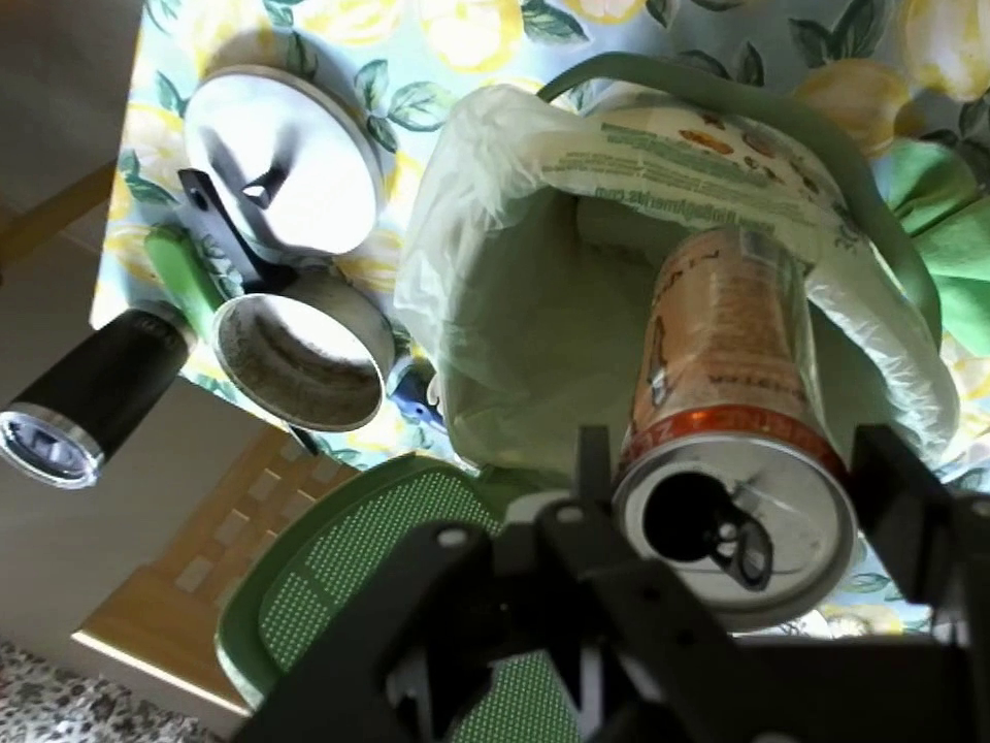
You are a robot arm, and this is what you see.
(1) Does the width of the dark tumbler exceed 170 mm?
Solution: no
(2) From the camera's point of view, is the dark tumbler or the can farther away?
Solution: the dark tumbler
